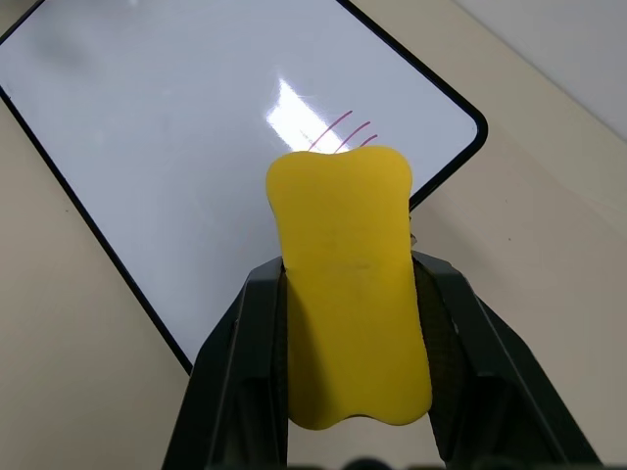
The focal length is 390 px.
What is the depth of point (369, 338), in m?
0.08
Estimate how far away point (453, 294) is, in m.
0.08
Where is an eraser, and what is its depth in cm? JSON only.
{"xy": [350, 284], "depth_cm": 8.8}
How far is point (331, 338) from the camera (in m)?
0.09
